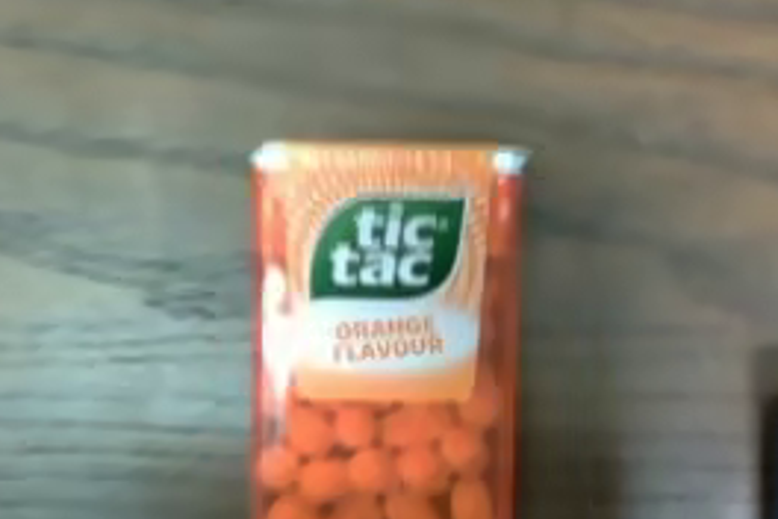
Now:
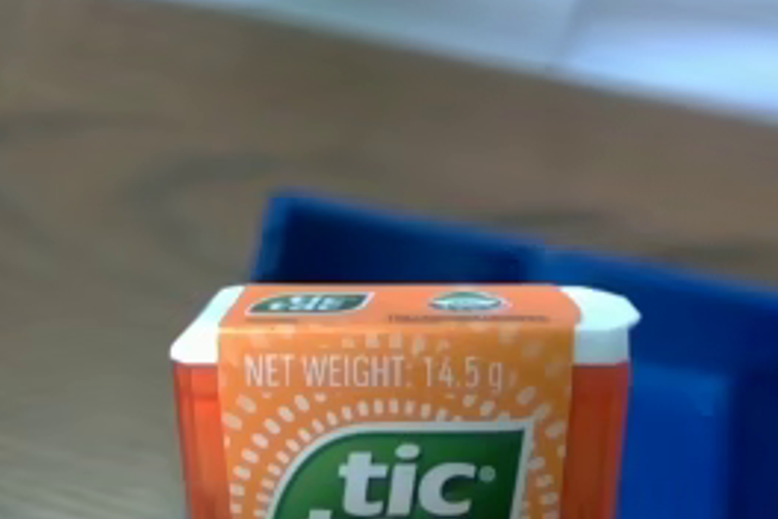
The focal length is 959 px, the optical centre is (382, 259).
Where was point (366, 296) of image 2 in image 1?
moved
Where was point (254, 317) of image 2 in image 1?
moved
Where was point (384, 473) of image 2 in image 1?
moved
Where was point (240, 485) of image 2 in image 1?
moved
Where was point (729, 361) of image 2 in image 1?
out of view
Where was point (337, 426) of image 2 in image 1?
moved
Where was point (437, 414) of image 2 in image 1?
moved
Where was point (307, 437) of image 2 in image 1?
moved
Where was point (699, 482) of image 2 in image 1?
out of view
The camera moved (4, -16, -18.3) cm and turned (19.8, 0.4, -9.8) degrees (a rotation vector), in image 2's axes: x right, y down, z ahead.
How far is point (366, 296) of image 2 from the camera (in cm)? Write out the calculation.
Same point in image 1: it moved, so can't triangulate
Depth by eye ≈ 8.6 cm
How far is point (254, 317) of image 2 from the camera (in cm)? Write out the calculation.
Same point in image 1: it moved, so can't triangulate
Depth by eye ≈ 7.9 cm
